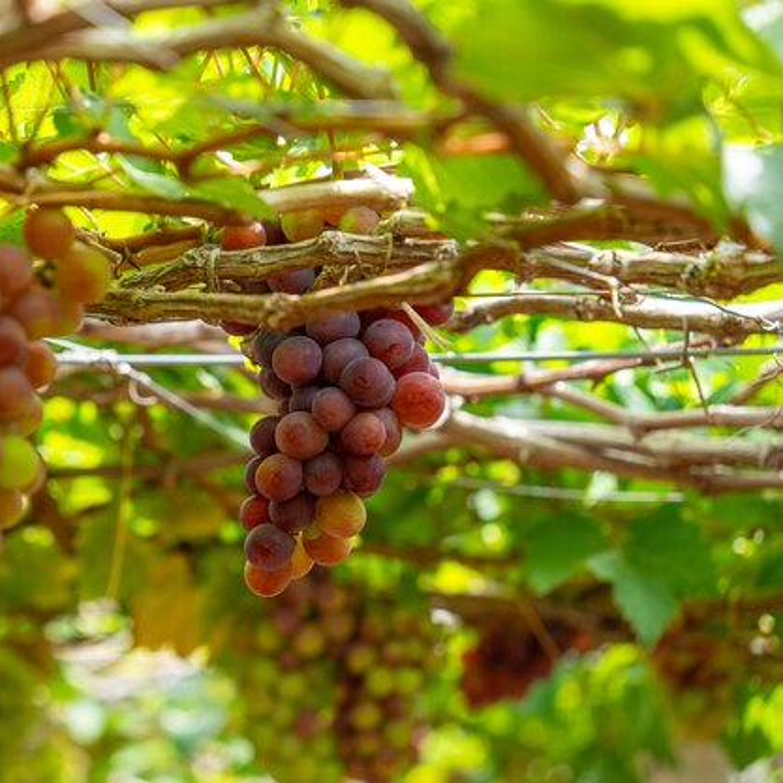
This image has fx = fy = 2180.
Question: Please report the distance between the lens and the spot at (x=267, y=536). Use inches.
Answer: approx. 40.0 in

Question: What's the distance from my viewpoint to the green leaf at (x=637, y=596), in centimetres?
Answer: approx. 167.6 cm

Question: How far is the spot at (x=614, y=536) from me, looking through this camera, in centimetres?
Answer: approx. 178.0 cm

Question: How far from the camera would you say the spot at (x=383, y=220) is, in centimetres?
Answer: approx. 106.7 cm

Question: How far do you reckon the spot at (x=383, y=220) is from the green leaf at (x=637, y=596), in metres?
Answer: approx. 0.700 m

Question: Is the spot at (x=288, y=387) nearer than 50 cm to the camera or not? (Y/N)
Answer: N

